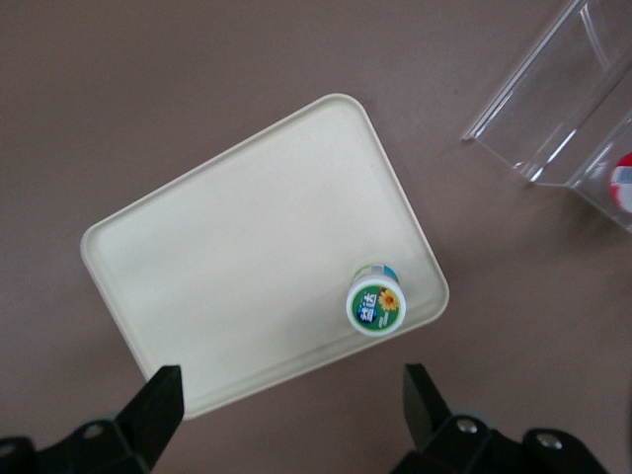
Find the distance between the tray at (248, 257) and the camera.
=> 42.7cm
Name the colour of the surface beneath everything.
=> The surface is brown.
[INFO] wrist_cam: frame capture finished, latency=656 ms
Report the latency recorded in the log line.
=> 656 ms
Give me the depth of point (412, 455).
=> 7.9cm
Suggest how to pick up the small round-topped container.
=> Grip its sides gently from above.
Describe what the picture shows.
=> A small white container with a green flower label sits on a cream rectangular tray on a brown surface, with a clear plastic holder at the upper right and two black gripper fingers at the bottom.
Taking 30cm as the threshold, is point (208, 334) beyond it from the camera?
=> yes
